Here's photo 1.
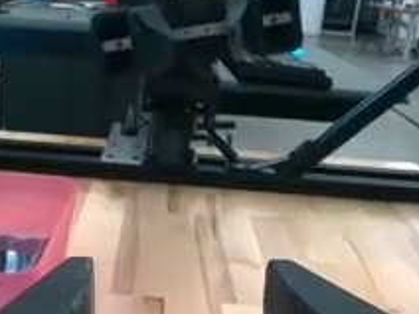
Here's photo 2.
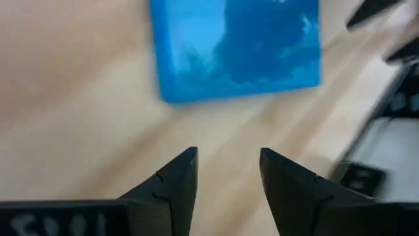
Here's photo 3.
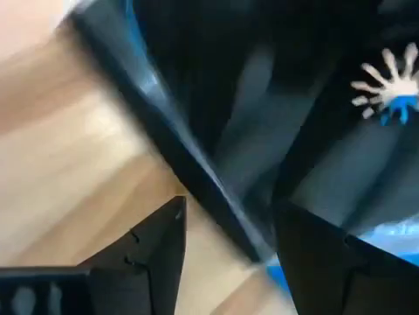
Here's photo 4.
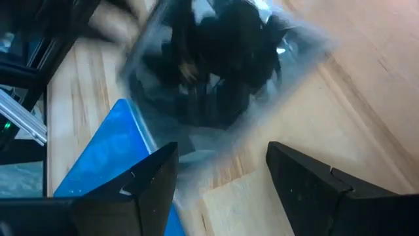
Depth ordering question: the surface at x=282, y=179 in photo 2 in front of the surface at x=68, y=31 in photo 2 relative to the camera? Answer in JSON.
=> {"value": true}
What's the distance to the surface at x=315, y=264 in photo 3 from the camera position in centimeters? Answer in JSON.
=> {"value_cm": 7.3}
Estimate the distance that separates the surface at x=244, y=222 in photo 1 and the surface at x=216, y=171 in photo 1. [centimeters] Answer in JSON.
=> {"value_cm": 10.9}
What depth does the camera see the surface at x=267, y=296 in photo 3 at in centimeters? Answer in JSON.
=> {"value_cm": 14.7}
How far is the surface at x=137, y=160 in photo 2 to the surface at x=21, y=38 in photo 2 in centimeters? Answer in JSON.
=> {"value_cm": 10.5}
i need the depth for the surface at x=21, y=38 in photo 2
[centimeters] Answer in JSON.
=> {"value_cm": 12.2}
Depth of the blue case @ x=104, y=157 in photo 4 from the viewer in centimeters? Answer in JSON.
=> {"value_cm": 20.5}
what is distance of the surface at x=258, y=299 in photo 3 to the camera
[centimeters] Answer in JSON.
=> {"value_cm": 14.7}
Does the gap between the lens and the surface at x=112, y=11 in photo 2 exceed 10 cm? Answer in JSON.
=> {"value": true}
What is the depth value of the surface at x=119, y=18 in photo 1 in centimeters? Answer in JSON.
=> {"value_cm": 57.9}
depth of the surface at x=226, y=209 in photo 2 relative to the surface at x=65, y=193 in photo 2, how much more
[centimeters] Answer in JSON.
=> {"value_cm": 8.1}
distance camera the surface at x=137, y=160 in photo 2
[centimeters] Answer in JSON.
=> {"value_cm": 16.6}
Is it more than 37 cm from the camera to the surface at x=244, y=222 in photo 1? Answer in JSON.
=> {"value": true}
